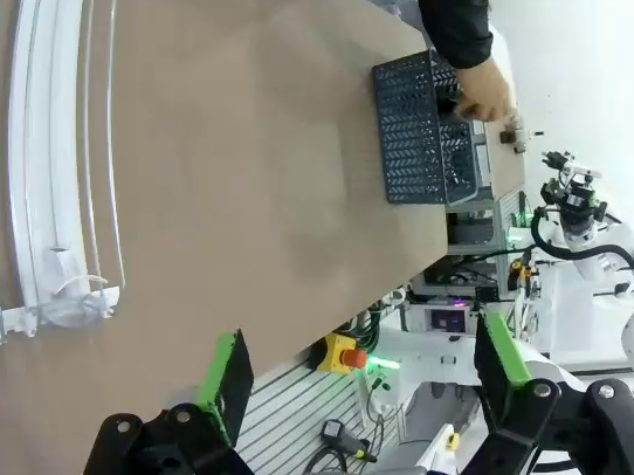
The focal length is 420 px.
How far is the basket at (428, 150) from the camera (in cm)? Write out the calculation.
Actual span ≈ 27.8 cm
Opposite edges: (416, 54), (435, 203)
Span in pixels = √((435 - 416)² + (203 - 54)²) = 150 px
Distance from the camera = focal length · actual span / span in pixels = 420 · 27.8 / 150 = 77.8 cm
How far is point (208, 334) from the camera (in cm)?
44.5
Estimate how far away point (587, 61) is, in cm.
360.4
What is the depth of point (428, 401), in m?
3.40
